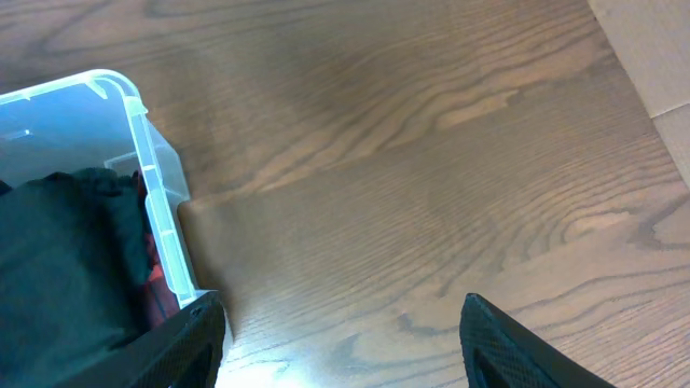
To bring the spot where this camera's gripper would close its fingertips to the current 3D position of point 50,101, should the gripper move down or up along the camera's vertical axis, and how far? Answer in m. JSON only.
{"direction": "up", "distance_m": 0.105}

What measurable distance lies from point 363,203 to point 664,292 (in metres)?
0.374

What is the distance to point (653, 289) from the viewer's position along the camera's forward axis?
1.350 feet

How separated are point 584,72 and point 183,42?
0.512 meters

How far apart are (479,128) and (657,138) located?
23.9 cm

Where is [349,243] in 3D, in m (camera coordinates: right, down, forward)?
(0.009, 0.057, 0.392)

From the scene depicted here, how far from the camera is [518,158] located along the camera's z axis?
0.426 m

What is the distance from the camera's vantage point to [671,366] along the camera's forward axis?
0.398m

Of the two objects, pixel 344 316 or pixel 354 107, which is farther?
pixel 354 107

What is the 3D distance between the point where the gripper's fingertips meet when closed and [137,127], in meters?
0.243

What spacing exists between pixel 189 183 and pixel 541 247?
0.413 meters

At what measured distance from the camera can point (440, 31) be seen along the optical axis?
449 millimetres

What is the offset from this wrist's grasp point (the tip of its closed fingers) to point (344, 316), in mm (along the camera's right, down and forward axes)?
(3, 99, 283)

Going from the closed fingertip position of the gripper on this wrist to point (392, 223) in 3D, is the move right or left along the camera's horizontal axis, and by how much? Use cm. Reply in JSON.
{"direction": "right", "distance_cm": 5.9}

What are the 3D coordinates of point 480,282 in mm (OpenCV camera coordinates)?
(157, 103, 396)

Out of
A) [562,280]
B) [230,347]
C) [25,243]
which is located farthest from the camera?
[562,280]

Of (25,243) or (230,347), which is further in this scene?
(230,347)

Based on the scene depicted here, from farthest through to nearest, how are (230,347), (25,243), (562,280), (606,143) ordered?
(606,143) > (562,280) > (230,347) > (25,243)

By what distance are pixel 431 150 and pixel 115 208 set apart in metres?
0.332

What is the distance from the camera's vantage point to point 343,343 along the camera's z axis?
1.225 ft

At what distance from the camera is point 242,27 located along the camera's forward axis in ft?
1.405

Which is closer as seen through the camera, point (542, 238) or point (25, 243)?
point (25, 243)

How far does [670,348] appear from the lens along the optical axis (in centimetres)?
40.1

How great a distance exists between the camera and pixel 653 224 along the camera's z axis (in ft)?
1.396

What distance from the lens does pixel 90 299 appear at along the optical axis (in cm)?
25.9

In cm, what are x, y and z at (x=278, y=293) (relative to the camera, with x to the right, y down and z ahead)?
(-6.8, 10.9, 37.8)

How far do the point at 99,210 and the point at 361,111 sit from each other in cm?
28.5
